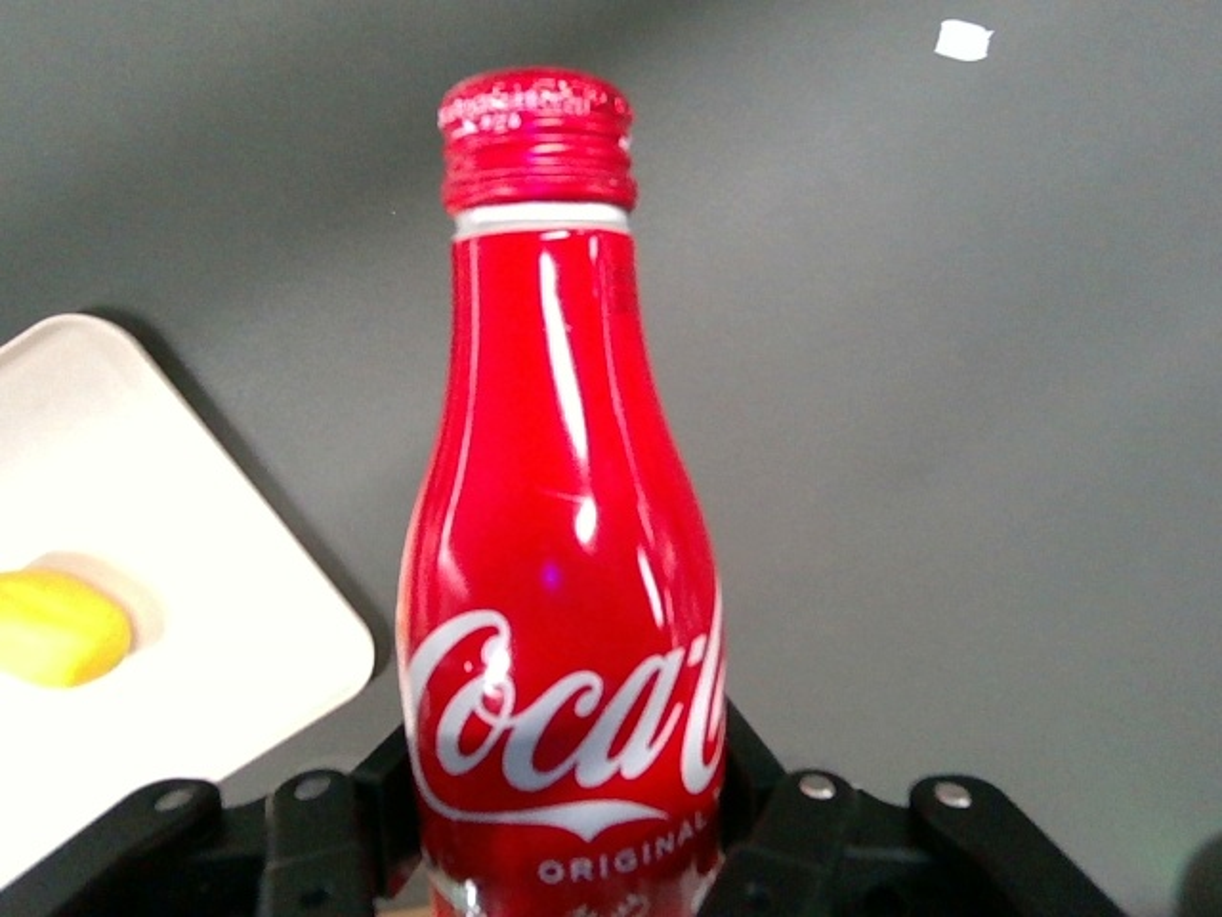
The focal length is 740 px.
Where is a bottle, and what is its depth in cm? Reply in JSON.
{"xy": [562, 648], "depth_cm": 9.6}
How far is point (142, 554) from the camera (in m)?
0.43
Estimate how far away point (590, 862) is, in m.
0.10
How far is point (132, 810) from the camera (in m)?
0.10
